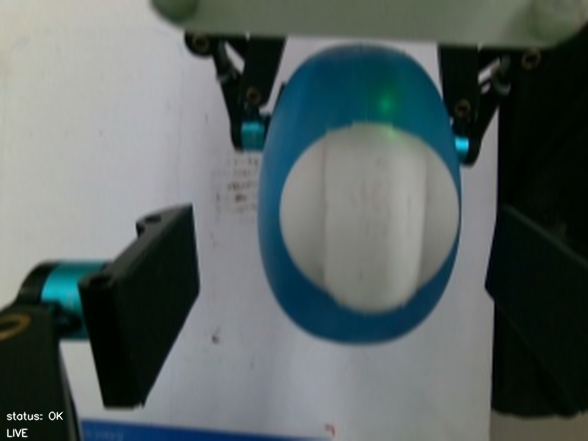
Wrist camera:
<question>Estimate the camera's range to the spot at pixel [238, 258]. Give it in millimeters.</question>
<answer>380</answer>
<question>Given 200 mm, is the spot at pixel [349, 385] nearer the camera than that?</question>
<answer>No.</answer>
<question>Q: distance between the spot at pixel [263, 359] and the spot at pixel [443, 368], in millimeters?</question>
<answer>167</answer>
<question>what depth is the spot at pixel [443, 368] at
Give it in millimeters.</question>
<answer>362</answer>
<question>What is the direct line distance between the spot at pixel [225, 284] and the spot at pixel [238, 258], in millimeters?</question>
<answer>27</answer>
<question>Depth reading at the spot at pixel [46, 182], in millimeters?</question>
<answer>398</answer>
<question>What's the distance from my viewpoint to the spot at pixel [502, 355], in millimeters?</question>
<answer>382</answer>
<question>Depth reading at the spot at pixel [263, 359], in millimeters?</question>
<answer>376</answer>
